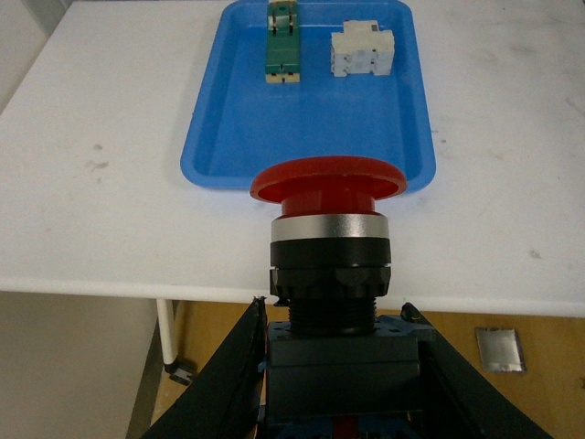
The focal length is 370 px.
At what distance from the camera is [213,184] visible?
0.378 m

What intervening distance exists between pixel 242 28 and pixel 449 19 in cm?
31.1

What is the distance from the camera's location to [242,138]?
44.5 cm

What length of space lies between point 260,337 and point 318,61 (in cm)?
49.4

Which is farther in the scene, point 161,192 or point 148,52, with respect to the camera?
point 148,52

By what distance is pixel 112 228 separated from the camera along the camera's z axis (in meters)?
0.393

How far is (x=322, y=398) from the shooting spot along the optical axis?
0.073 meters

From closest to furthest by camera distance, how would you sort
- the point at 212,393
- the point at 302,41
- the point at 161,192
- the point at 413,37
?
the point at 212,393, the point at 161,192, the point at 413,37, the point at 302,41

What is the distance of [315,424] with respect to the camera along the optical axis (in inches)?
2.88

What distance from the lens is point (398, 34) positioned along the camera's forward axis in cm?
48.8

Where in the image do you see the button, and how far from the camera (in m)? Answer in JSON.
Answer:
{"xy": [330, 187], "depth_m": 0.081}

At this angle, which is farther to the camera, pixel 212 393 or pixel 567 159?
pixel 567 159

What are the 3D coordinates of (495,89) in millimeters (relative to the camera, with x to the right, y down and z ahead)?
(264, -176, 469)

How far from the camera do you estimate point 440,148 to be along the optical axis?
42.6 cm

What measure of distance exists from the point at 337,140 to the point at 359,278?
0.379m

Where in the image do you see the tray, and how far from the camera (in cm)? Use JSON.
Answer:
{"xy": [302, 137], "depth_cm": 44.1}

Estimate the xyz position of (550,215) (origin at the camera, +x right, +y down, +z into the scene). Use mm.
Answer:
(269, -10, 376)

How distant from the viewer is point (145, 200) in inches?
16.13

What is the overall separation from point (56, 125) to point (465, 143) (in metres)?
0.521
